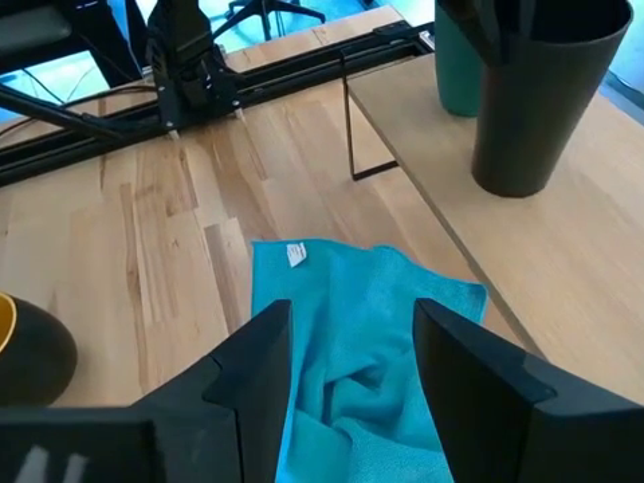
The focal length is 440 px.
Do you know how far the fingertips are from the blue cloth at (360, 434)? Report lengths in centimeters. A rough figure will do. Number only.
28

how much left or right till im lined up with the black cup at (20, 366)
Report lengths in centimeters. A rough figure will do.
left by 27

Along the line the hand is pointing, how far ahead of the fingertips does the black cup at (20, 366) lie? Report lengths in centimeters. A rough figure will do. Number only.
22

Point the gripper at the black cup at (20, 366): going by the camera picture, up or down?
down

